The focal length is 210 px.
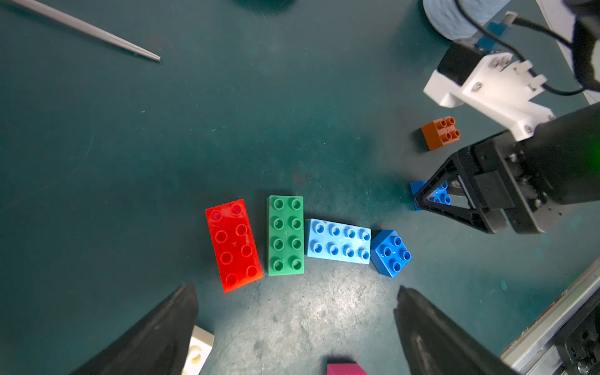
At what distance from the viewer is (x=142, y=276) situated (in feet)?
0.542

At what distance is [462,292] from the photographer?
0.240 metres

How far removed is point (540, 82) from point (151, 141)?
0.302 meters

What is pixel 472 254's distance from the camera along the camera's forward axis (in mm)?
255

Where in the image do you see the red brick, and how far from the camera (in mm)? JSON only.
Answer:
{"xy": [234, 244], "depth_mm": 169}

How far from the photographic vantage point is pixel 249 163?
20.5 cm

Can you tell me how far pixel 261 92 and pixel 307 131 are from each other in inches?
2.46

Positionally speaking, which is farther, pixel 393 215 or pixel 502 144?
pixel 393 215

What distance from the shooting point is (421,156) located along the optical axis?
0.263 m

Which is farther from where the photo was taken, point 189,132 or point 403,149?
point 403,149

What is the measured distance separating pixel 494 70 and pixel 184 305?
24.0cm

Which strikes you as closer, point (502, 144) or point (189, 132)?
point (502, 144)

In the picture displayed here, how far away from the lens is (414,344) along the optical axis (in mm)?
85

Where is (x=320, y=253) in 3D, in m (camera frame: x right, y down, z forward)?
(0.021, 0.059, 0.186)

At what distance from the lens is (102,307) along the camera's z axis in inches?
6.11

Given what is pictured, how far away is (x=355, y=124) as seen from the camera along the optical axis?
0.246 m

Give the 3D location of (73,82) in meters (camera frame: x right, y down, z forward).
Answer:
(-0.191, -0.080, 0.178)

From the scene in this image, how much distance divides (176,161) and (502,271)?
1.286ft
